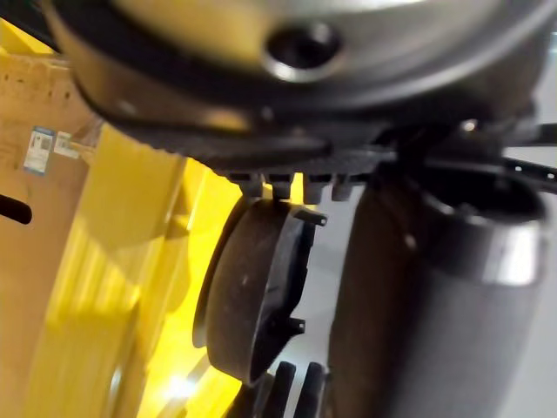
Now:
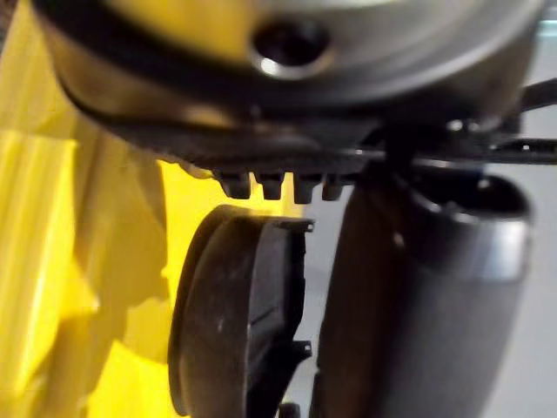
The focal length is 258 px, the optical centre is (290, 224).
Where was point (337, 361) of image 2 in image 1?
on the gripper
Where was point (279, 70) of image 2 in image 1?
moved
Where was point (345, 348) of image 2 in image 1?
on the gripper
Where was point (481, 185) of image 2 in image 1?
on the gripper
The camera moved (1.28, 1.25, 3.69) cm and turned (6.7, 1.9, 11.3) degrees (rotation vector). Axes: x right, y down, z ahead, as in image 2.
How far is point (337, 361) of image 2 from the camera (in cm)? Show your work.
Match in image 1: it moves with the camera, so can't triangulate
Depth by eye ~ 6.3 cm
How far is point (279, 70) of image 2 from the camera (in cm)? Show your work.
Match in image 1: it moved, so can't triangulate
Depth by eye ~ 4.4 cm
